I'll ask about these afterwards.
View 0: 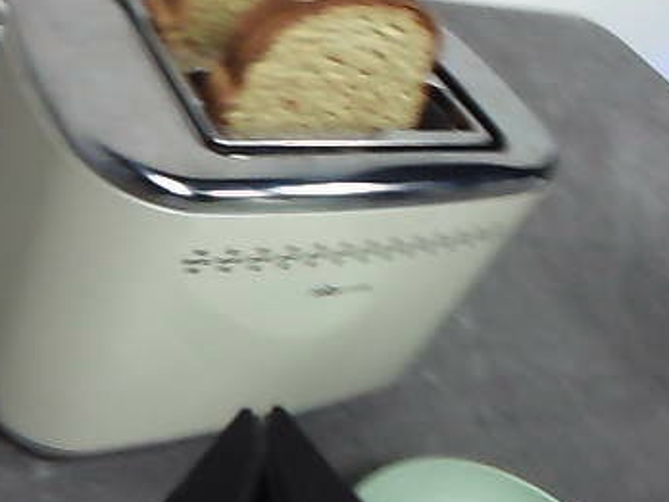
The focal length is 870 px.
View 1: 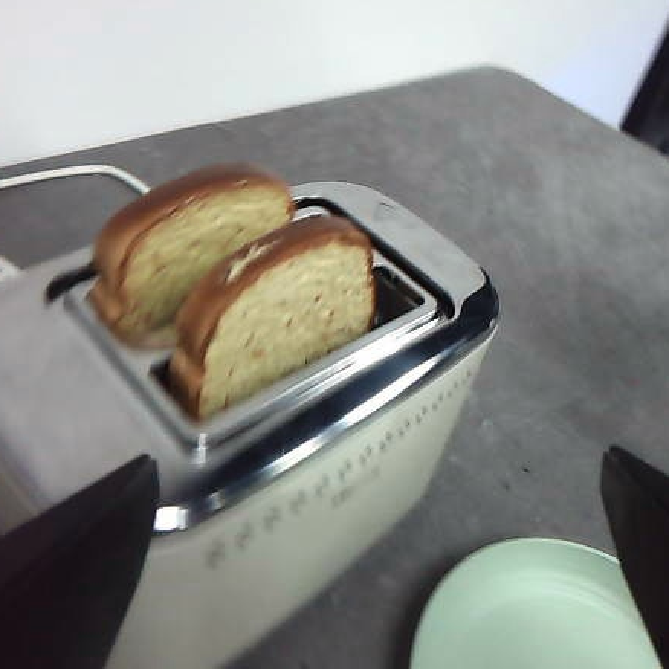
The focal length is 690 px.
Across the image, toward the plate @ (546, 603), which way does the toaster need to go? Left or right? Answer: right
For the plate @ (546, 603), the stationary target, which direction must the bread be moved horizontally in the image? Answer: right
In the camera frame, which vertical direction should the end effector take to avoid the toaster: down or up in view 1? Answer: up
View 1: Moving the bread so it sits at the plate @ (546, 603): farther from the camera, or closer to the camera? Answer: farther
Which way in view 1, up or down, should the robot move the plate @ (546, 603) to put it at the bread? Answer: up
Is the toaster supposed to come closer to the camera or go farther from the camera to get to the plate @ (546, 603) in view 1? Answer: farther
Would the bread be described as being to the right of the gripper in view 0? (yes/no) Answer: Yes.
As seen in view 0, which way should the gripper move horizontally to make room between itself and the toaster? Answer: right
